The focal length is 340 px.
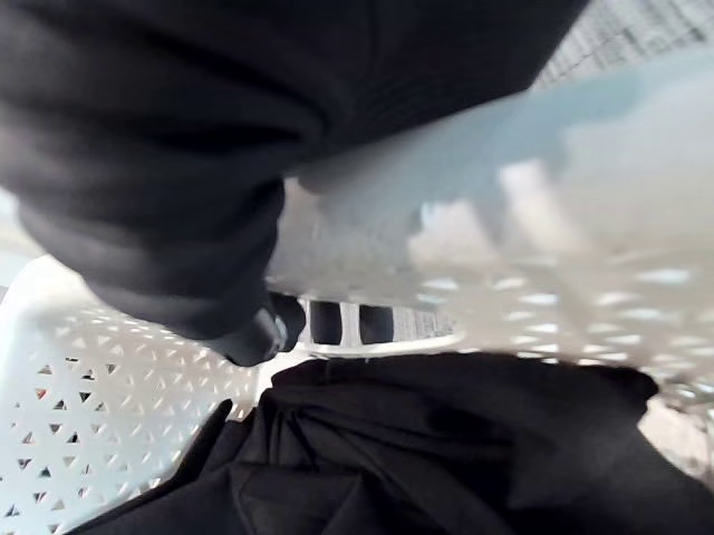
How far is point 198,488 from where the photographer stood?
18.4 centimetres

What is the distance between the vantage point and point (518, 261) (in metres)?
0.062

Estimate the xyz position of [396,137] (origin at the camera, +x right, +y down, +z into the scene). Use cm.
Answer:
(0.9, -2.9, 6.7)

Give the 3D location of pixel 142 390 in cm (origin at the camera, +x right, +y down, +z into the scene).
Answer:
(-11.9, 6.2, 19.5)

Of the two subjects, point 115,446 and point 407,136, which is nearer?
point 407,136

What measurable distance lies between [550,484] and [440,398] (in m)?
0.052

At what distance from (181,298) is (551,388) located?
0.480 feet

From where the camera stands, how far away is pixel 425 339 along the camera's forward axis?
13.4cm

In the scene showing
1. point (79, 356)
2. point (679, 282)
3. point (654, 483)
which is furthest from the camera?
point (79, 356)

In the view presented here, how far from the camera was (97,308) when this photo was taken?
0.501ft

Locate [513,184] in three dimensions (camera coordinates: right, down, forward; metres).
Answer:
(0.028, -0.017, 0.058)

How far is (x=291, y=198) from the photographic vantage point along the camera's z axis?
0.083 m

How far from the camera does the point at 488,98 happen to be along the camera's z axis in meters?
0.062

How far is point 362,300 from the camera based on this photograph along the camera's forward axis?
10.9 cm

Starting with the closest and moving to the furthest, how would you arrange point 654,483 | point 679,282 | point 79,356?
point 679,282, point 654,483, point 79,356

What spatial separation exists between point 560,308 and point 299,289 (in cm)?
7.3

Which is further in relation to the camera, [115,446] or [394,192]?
[115,446]

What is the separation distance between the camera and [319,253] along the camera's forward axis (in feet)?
0.288

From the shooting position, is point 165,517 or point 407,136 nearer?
point 407,136

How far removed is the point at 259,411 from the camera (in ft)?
0.699

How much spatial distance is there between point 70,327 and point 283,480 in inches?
5.10

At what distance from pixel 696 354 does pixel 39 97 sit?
0.150m

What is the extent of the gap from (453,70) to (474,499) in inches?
6.01
